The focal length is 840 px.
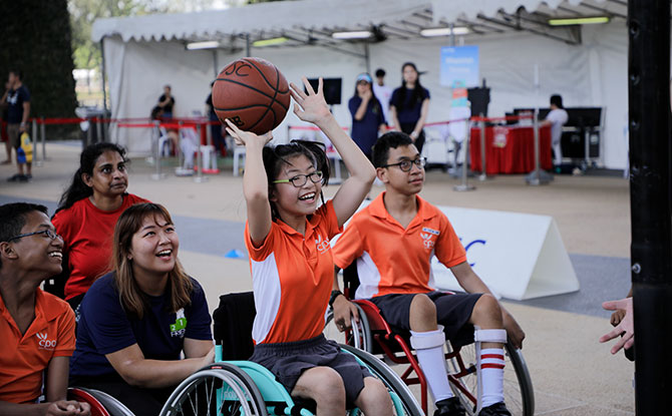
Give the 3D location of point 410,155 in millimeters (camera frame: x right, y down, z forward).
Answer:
(377, -263, 4219)

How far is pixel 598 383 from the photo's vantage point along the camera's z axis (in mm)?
4598

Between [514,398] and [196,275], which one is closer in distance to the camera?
[514,398]

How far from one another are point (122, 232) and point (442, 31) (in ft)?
50.4

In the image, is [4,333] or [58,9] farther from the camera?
[58,9]

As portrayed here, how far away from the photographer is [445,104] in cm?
1902

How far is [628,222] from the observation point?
414 inches

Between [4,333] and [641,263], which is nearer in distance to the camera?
[641,263]

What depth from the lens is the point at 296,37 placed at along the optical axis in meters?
20.8

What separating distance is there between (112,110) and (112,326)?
18.4 m

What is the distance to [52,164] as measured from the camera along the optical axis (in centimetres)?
1895

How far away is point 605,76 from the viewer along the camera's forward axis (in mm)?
17156

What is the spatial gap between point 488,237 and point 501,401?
3231 mm

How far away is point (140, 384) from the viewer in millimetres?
3170

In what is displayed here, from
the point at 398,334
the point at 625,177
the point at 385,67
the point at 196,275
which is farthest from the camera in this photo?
the point at 385,67

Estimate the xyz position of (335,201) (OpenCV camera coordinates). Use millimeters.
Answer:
(-2, -24, 3359)

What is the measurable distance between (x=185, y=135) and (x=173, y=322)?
48.3ft

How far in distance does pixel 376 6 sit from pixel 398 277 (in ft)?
36.1

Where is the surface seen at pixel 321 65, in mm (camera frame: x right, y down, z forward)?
(-366, -3582, 21047)

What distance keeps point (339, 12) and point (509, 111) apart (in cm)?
535

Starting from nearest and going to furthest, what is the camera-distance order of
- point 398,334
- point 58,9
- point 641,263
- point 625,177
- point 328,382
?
point 641,263 < point 328,382 < point 398,334 < point 625,177 < point 58,9

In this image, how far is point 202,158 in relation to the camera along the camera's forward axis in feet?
67.2

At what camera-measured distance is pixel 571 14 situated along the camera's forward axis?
641 inches
